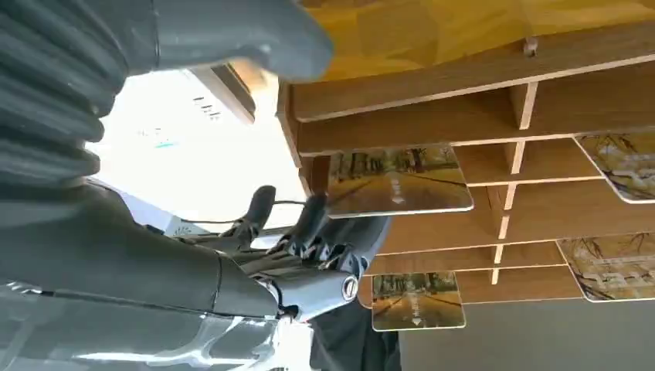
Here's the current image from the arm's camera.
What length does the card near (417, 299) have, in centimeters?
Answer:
Around 5.4 centimeters long.
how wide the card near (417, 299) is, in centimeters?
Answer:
It measures about 3.4 centimeters.
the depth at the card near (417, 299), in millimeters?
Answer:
About 209 millimeters.
